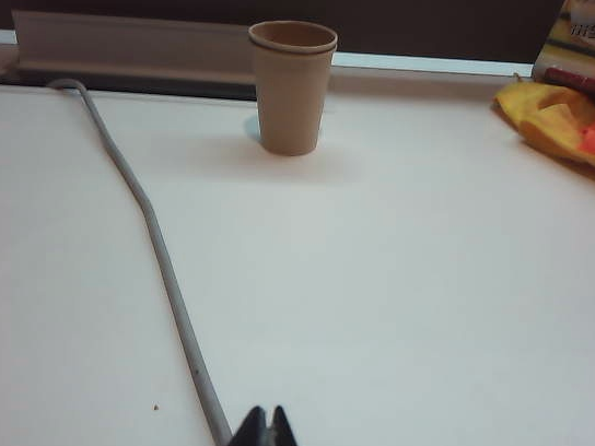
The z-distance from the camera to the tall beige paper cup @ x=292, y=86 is 0.415m.
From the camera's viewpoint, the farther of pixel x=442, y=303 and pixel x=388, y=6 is pixel x=388, y=6.
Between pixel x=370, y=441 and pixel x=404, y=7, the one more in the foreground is pixel x=370, y=441.
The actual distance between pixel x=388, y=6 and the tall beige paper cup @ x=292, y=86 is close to 0.273m.
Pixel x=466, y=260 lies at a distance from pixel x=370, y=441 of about 0.159m.
